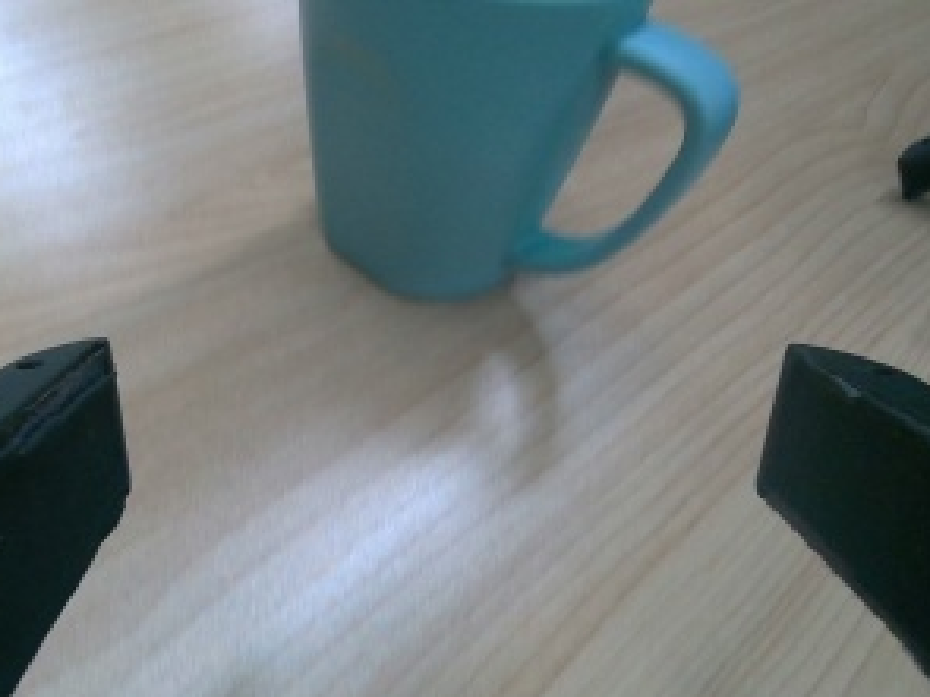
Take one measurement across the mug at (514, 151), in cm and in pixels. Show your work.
True span ≈ 10.4 cm
Edge pixels: (313, 151), (714, 151)
Span in the image = 714 - 313 = 401 px
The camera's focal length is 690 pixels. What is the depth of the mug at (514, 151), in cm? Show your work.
Depth = focal length × true span / span in the image = 690 × 10.4 / 401 = 17.9 cm
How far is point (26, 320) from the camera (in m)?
0.196
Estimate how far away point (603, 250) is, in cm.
18.1
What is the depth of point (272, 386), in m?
0.194
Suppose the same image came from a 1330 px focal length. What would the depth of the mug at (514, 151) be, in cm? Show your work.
Depth = focal length × true span / span in the image = 1330 × 10.4 / 401 = 34.5 cm
